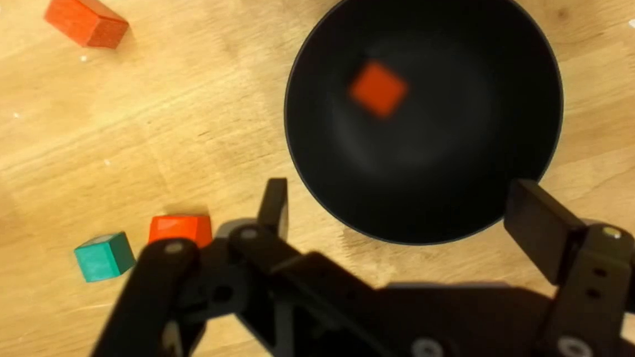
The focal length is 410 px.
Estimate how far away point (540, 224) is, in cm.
13.8
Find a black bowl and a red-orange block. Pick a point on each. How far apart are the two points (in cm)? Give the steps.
Black bowl: pixel (409, 172), depth ≈ 31.9 cm
Red-orange block: pixel (93, 25), depth ≈ 29.4 cm
Offset in the image plane ≈ 25.6 cm
Depth offset = 31.9 − 29.4 = 2.5 cm
Distance = √(offset in the image plane² + depth offset²) = √(25.6² + 2.5²) = 25.7 cm
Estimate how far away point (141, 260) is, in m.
0.101
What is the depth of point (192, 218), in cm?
33.1
